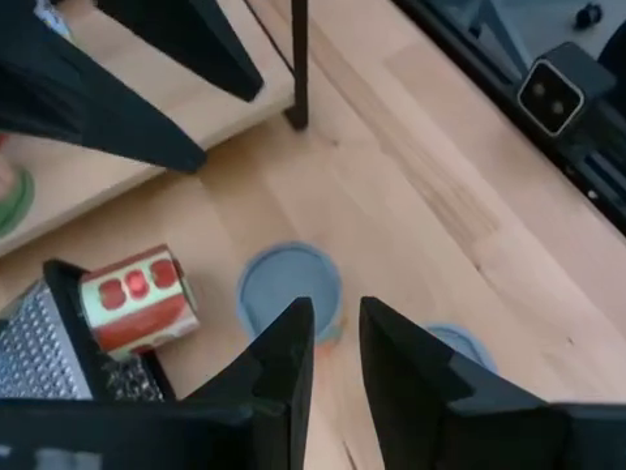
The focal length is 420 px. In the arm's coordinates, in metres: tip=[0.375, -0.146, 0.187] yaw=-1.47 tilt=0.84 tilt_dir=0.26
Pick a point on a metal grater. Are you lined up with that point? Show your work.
Metal grater: at (17, 363)
Where the gripper would land, going straight down: (363, 399)
Error right in the picture ≈ -0.198 m
Error up in the picture ≈ 0.015 m
Picture right, in the arm's axes = (cos(yaw), sin(yaw)) = (cos(-1.47), sin(-1.47)) = (0.101, -0.995)
Picture up, in the arm's axes = (-sin(yaw), cos(yaw)) = (0.995, 0.101)
Move = error right × picture right + error up × picture up = -0.198 × (0.101, -0.995) + 0.015 × (0.995, 0.101) = (-0.005, 0.199) m
New position = tip + move = (0.375, -0.146) + (-0.005, 0.199) = (0.370, 0.053) m
Distance to move = √((-0.005)² + 0.199²) = 0.199 m
Lined up (within 0.02 m)? 0.199 ≥ 0.02, so no
